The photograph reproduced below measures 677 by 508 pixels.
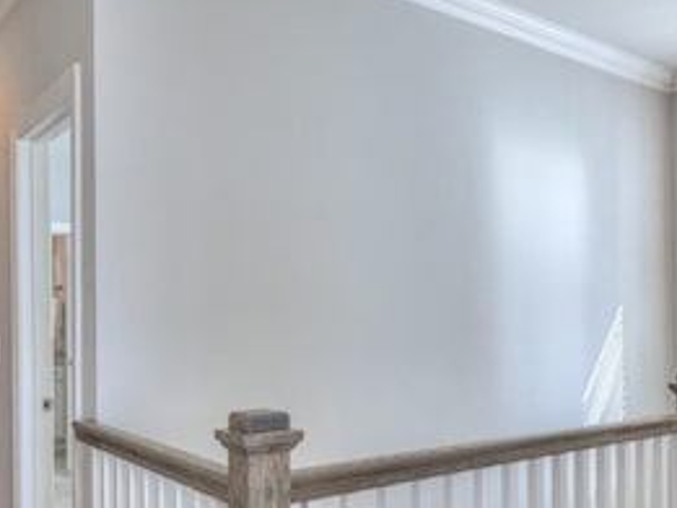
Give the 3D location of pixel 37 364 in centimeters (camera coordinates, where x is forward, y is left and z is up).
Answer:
(310, 118, -45)

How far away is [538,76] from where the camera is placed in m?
3.63

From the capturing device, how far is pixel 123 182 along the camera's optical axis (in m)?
2.34

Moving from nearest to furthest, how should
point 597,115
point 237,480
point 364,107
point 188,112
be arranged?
point 237,480, point 188,112, point 364,107, point 597,115

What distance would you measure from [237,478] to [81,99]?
1.45m

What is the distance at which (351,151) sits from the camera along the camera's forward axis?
288cm

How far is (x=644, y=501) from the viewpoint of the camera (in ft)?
7.09

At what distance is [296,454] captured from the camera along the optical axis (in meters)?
2.64

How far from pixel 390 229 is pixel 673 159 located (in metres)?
2.23

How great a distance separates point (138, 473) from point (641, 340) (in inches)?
120

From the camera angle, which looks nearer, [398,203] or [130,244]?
[130,244]

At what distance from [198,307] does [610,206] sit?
2.43 meters

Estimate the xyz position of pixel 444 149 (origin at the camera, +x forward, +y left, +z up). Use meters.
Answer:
(3.19, -0.45, 0.43)

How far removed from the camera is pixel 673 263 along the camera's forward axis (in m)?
4.24

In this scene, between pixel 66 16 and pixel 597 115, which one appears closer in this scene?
pixel 66 16

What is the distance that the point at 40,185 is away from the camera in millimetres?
3161

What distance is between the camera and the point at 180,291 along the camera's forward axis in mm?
2412

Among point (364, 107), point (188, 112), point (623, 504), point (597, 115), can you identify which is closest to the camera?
point (623, 504)

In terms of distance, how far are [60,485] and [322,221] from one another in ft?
14.8

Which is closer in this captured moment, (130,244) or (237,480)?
(237,480)

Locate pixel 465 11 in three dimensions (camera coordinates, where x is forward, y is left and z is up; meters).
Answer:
(3.31, -0.55, 1.02)

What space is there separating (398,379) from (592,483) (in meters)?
0.98

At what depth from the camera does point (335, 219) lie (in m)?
2.80
